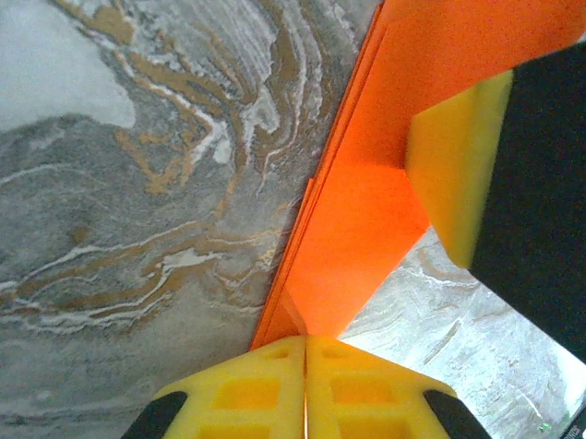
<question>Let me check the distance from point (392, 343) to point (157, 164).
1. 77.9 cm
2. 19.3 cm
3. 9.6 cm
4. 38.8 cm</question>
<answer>3. 9.6 cm</answer>
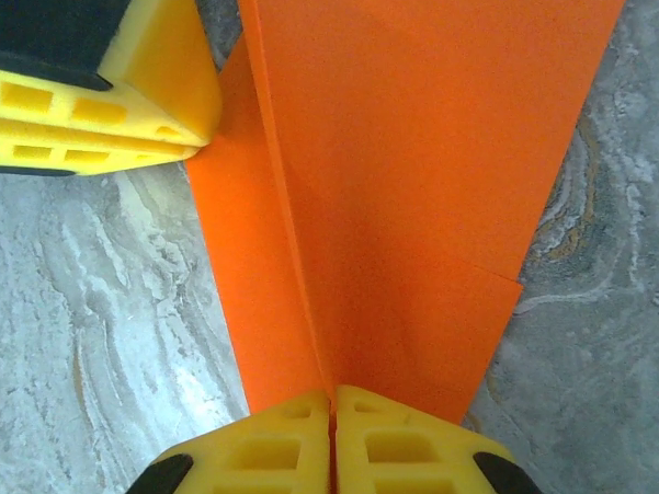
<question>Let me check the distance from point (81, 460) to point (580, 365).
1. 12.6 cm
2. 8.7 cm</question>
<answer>1. 12.6 cm</answer>
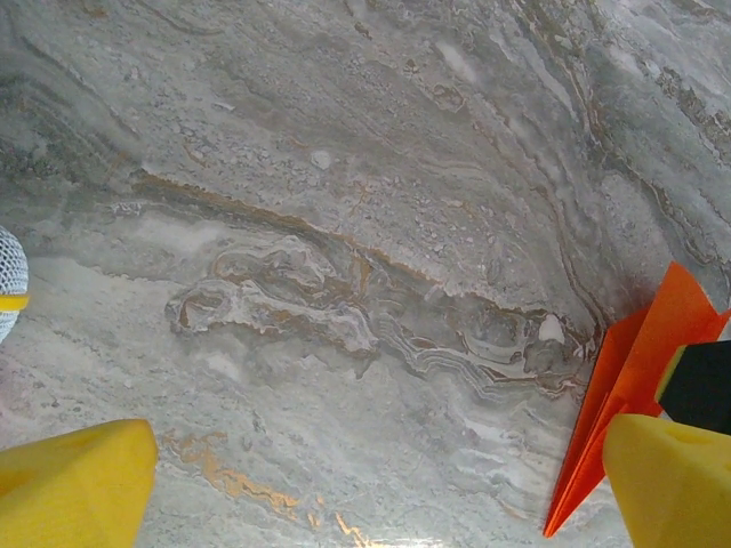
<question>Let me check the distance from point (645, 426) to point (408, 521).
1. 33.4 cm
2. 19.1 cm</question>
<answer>2. 19.1 cm</answer>
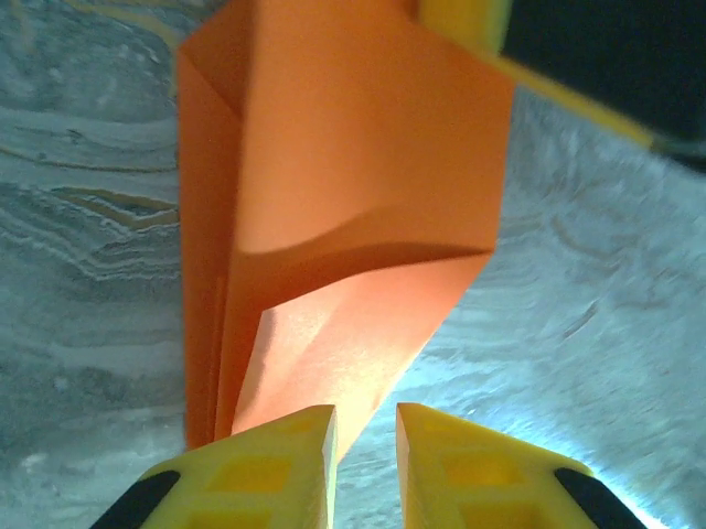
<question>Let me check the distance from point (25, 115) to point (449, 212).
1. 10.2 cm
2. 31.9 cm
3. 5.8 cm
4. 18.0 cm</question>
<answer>1. 10.2 cm</answer>
